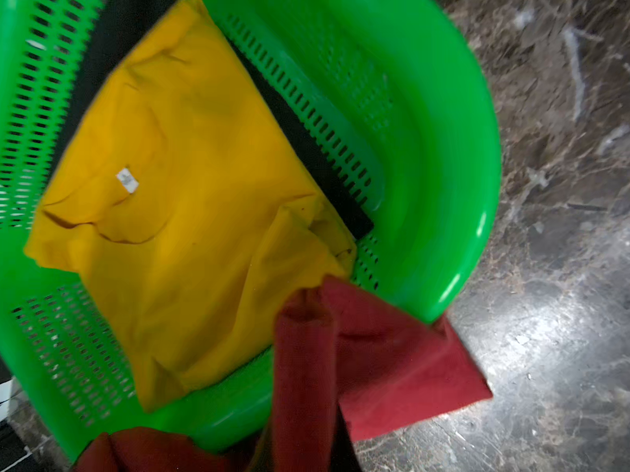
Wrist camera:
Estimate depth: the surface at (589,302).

0.160 metres

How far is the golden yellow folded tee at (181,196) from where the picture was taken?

0.177 metres

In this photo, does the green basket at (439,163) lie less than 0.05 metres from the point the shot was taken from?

No

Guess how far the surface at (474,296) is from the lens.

0.181 metres

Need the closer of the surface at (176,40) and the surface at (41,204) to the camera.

The surface at (176,40)

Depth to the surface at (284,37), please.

0.149 metres

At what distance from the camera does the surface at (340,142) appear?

0.166 metres

